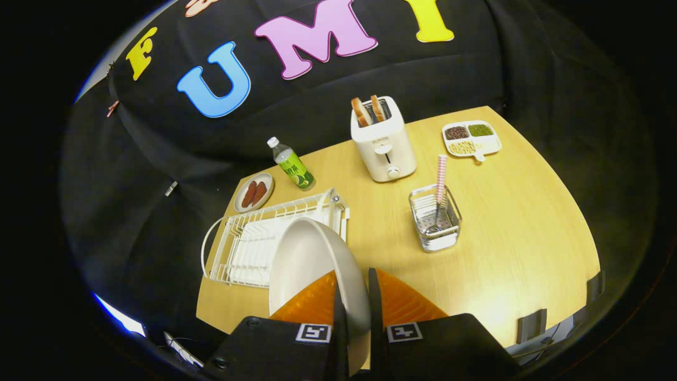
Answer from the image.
Q: What depth does the camera see the striped-handled spoon @ (x=440, y=182) at? Tell me briefly.
A: Somewhere near 31.6 centimetres.
Q: Give the range difference of the white dish rack @ (x=248, y=240) relative to the toaster @ (x=383, y=140). Tell me briefly.
A: Approximately 17.3 centimetres.
Q: i need the depth for the point at (x=254, y=63)
Tell me briefly.
A: Maybe 53.7 centimetres.
Q: I need to know: is the point at (x=426, y=230) nearer the camera than the divided dish @ (x=471, y=138) is?
A: yes
Q: How much distance separates the camera from the green-labelled bottle @ (x=291, y=164)? Tell me briefly.
A: Close to 55.8 centimetres.
Q: depth of the point at (x=232, y=98)
Tell me briefly.
A: Maybe 63.1 centimetres.
Q: Tell me the distance from the camera to the point at (x=261, y=175). Answer in a sentence.
A: Its depth is about 80.7 centimetres.
Q: Can you measure the toaster @ (x=383, y=140) to the green-labelled bottle @ (x=291, y=164)? Tell me briefly.
A: approx 27.2 centimetres
